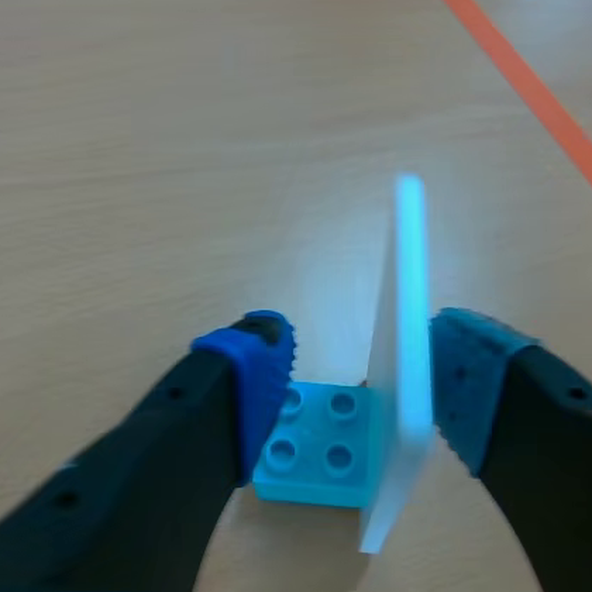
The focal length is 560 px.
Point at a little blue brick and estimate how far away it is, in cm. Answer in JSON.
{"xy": [317, 446], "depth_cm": 16.7}
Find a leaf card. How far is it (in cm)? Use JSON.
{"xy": [410, 326], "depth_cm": 11.3}
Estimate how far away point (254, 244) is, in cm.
21.1
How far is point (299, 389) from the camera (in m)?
0.177
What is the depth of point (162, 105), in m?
0.241
